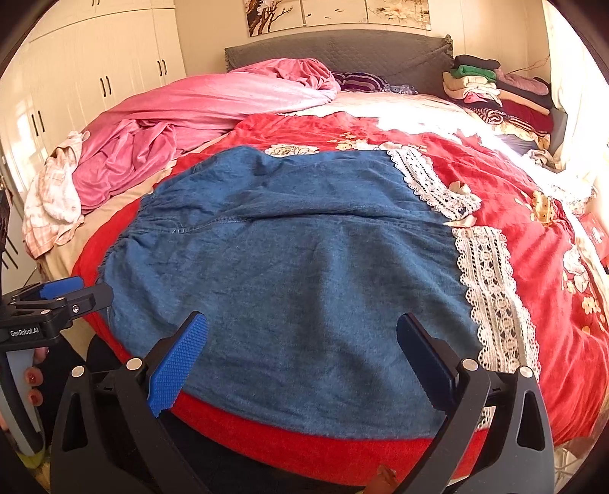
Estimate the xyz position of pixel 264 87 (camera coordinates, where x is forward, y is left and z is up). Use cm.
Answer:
(72.4, 14.3, 61.4)

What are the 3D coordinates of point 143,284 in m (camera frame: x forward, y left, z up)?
(0.200, 0.166, -0.037)

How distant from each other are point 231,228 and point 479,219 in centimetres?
30.1

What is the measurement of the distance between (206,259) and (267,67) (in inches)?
48.08

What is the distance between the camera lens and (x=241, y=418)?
5.44 inches

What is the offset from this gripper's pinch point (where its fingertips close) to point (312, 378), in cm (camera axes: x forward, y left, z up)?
(1.7, -0.6, -5.5)

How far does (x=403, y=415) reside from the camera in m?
0.118

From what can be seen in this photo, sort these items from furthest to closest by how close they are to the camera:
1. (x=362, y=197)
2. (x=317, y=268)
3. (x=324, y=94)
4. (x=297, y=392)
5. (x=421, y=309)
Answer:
(x=324, y=94)
(x=362, y=197)
(x=317, y=268)
(x=421, y=309)
(x=297, y=392)

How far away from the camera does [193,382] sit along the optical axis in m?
0.155

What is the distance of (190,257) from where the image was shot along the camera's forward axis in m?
0.234

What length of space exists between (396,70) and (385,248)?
6.780 feet

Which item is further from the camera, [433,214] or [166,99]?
[166,99]

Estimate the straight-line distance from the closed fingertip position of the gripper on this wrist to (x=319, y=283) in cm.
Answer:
6.2

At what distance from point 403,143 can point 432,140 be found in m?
0.100

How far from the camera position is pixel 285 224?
0.249m

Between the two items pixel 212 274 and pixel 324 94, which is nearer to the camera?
pixel 212 274

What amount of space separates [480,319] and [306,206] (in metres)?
0.208

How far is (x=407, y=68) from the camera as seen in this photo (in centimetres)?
137.4

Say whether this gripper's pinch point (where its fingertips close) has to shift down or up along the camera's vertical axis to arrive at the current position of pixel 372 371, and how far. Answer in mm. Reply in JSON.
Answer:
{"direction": "down", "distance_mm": 48}

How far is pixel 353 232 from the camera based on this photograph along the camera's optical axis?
22.5 cm

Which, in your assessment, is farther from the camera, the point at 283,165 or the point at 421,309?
the point at 283,165

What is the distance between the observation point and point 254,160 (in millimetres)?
350

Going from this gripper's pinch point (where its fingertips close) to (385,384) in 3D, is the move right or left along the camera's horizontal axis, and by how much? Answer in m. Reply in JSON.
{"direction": "right", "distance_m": 0.056}

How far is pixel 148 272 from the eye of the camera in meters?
0.220

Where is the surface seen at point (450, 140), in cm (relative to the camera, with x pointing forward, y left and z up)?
(43.5, -35.8, 26.4)

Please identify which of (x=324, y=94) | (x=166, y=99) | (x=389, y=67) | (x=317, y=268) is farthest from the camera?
(x=389, y=67)

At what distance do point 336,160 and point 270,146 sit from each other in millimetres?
173
